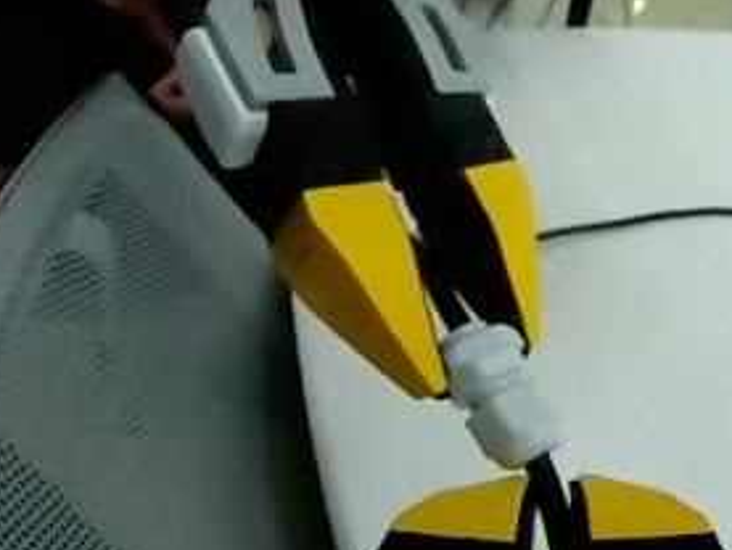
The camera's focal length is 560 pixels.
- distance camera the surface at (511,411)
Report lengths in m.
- About 0.108 m
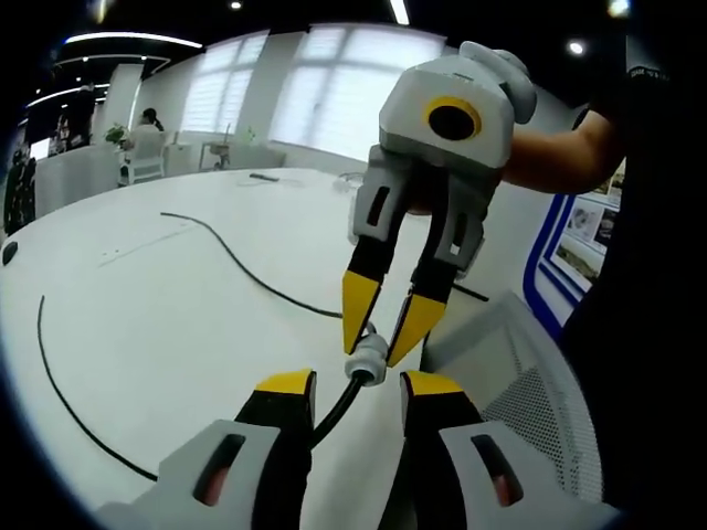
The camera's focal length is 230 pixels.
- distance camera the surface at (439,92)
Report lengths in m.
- About 0.078 m
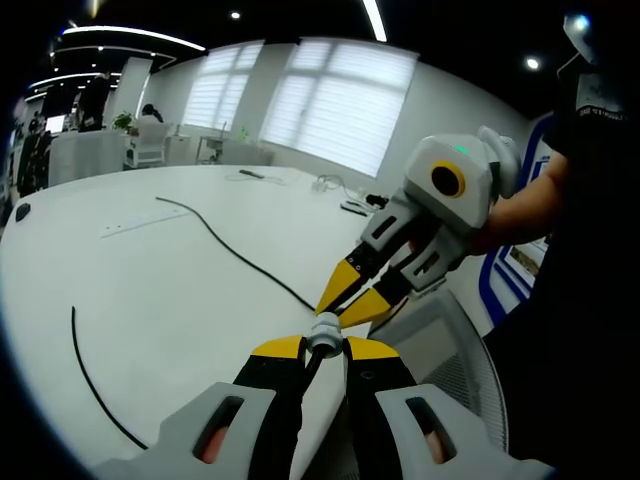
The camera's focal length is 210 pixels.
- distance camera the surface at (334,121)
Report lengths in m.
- About 2.327 m
